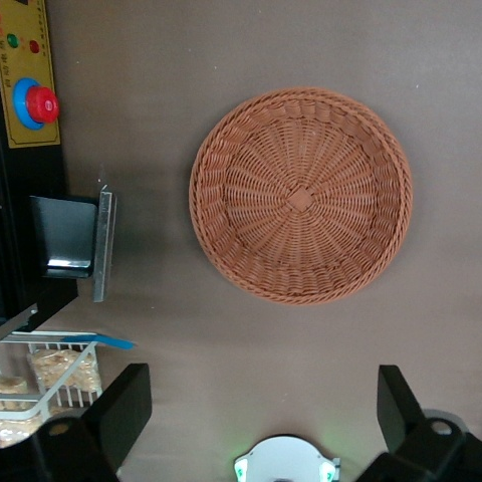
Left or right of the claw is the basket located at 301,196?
Right
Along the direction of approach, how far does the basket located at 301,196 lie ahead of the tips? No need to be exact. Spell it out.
Forty centimetres
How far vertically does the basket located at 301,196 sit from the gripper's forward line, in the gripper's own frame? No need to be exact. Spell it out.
Up: six centimetres
